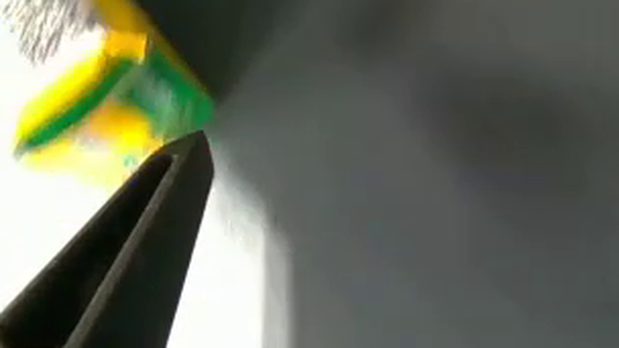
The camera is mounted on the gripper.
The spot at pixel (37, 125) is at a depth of 0.134 meters.
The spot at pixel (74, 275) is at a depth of 0.095 meters.
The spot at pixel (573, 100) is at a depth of 0.166 meters.
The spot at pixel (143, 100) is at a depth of 0.144 meters.
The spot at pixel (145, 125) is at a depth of 0.150 meters.
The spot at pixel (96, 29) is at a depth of 0.131 meters.
